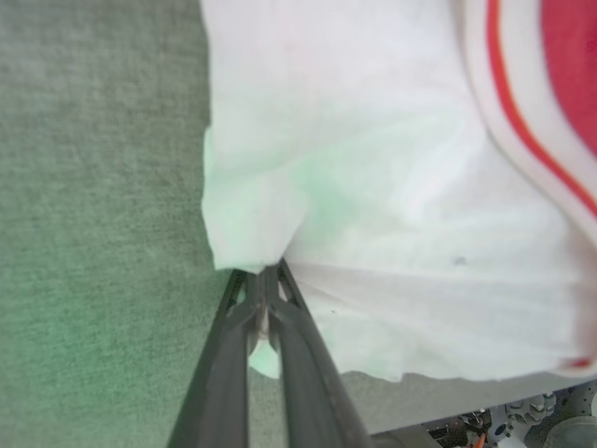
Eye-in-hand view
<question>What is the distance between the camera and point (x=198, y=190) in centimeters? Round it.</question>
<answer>8</answer>
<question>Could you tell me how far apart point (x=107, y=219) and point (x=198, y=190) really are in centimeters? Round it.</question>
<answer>2</answer>
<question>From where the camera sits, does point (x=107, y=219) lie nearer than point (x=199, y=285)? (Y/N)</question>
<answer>Y</answer>
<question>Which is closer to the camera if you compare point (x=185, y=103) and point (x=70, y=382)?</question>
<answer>point (x=185, y=103)</answer>
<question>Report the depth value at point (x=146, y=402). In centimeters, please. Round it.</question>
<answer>10</answer>
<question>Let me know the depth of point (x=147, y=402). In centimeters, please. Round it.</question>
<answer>10</answer>
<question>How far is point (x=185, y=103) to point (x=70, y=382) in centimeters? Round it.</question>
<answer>9</answer>
